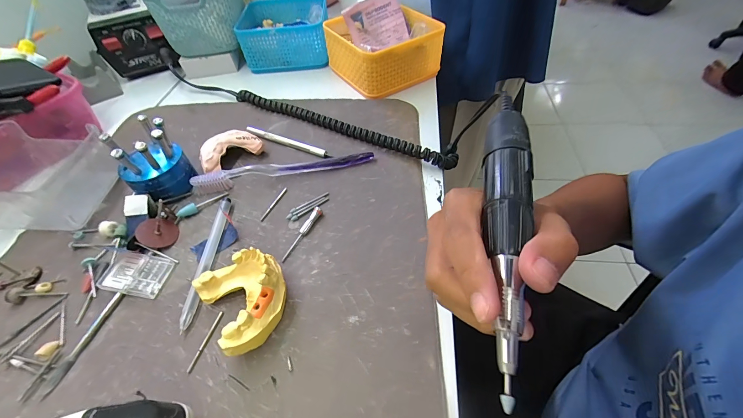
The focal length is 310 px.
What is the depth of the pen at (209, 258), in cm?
27.2
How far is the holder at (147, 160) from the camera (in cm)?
30.8
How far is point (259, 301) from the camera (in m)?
0.21
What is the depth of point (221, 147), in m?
0.33
